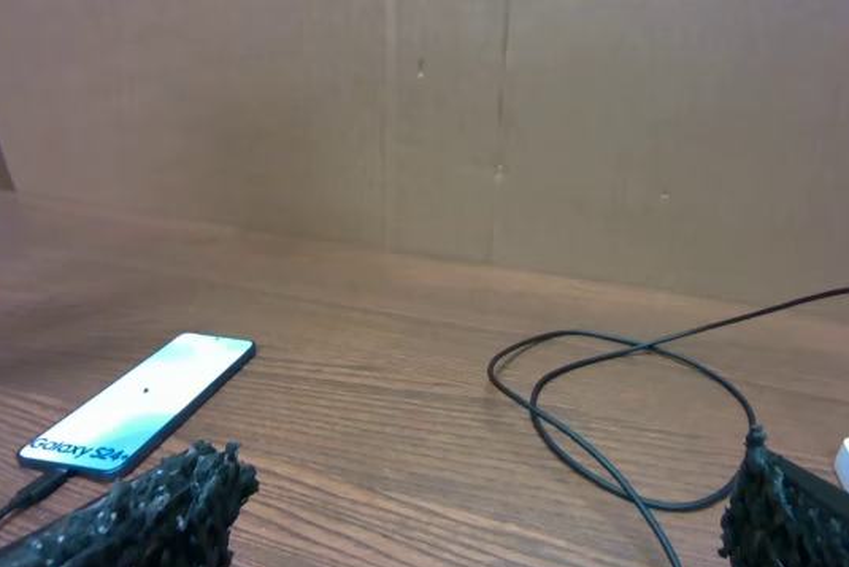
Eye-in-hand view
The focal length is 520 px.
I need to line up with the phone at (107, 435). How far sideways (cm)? 25.7 to the left
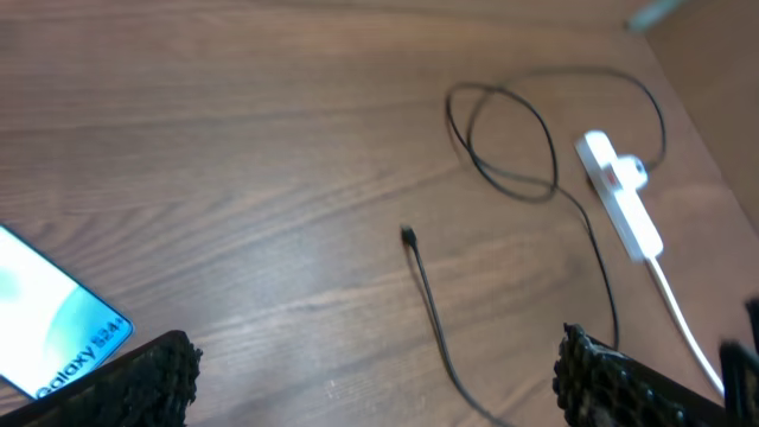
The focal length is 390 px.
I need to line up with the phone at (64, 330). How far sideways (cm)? 24.3 to the left
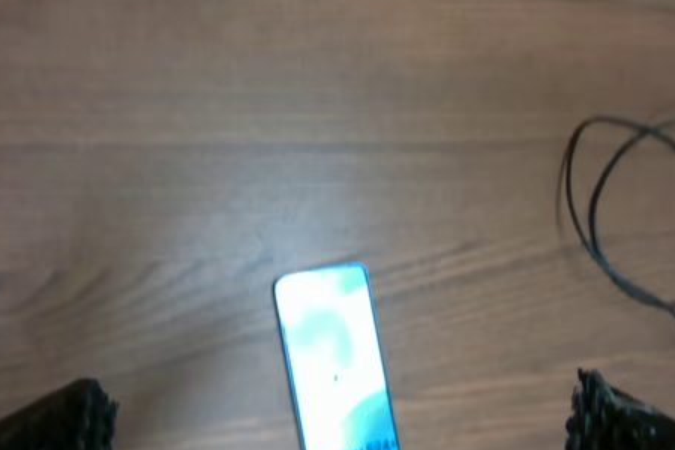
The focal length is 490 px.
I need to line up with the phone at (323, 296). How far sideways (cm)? 1.8 to the left
